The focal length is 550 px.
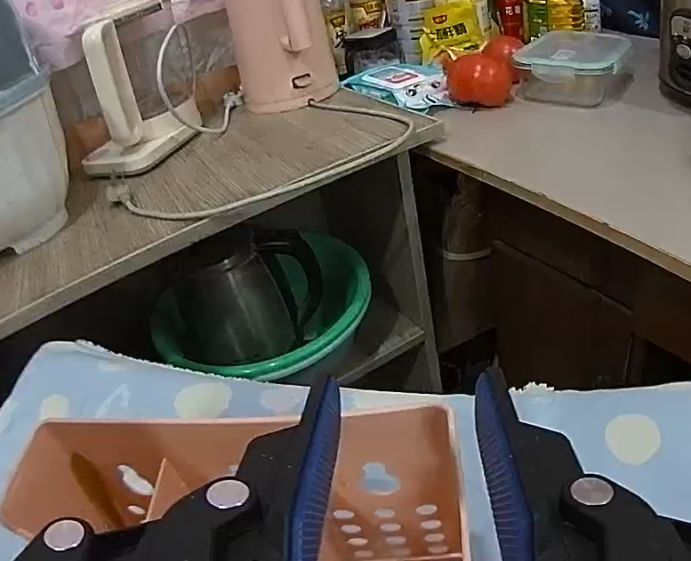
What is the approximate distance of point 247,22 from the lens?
0.72m

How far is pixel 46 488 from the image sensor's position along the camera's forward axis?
0.22 metres

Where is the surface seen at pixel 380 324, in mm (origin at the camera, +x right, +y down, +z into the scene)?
(56, 71, 894)

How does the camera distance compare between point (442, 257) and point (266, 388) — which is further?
point (442, 257)

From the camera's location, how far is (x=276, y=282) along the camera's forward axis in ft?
2.60

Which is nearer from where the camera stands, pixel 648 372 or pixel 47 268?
pixel 47 268

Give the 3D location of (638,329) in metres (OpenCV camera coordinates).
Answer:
(0.348, 0.062, 0.592)

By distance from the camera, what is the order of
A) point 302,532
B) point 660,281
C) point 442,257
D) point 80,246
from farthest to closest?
1. point 442,257
2. point 80,246
3. point 660,281
4. point 302,532

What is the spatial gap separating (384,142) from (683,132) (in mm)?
377

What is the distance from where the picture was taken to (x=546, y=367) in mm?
868

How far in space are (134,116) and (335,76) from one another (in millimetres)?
317

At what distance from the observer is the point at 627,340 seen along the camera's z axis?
662mm

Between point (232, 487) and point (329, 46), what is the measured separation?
0.80 metres

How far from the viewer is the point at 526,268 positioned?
0.79m

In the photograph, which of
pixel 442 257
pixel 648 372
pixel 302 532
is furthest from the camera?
pixel 442 257

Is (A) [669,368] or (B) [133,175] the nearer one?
(A) [669,368]

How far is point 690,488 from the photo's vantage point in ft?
0.83

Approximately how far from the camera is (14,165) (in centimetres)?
52.5

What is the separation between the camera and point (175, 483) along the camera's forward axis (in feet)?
0.75

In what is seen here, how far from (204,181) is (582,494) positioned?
61.9 cm

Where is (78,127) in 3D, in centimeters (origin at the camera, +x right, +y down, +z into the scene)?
(-43.2, -23.6, 78.6)

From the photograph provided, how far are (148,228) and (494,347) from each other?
2.284ft
